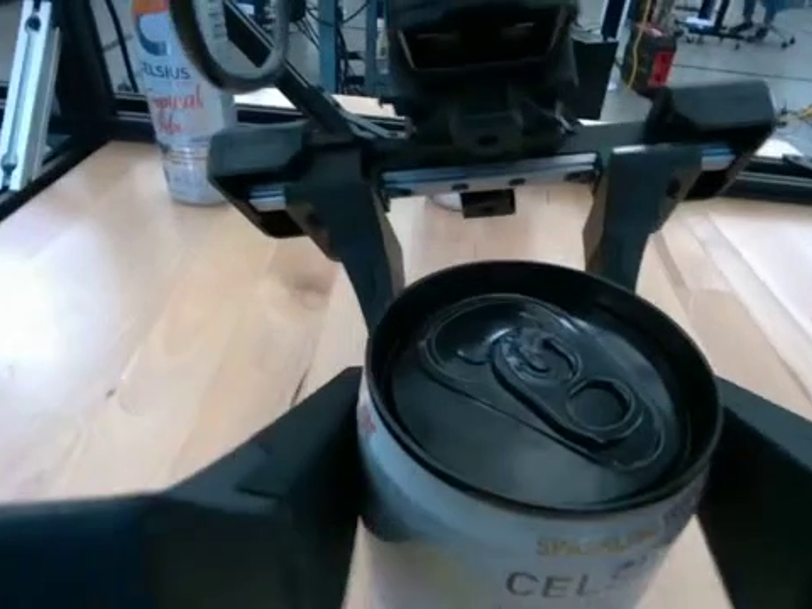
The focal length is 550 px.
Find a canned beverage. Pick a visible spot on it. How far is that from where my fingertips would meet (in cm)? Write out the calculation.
Where the fingertips would meet: pixel (515, 394), depth ≈ 10.9 cm
Canned beverage: pixel (538, 411), depth ≈ 8.2 cm
Ahead = object depth - fingertip depth = 8.2 - 10.9 = -2.7 cm
Right of the fingertips ≈ 0.1 cm
Down from the fingertips ≈ -0.2 cm
Straight-line distance = √(ahead² + right² + down²) = √((-2.7)² + 0.1² + (-0.2)²) = 2.7 cm
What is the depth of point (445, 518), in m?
0.07
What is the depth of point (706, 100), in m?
0.17
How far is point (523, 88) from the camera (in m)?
0.18
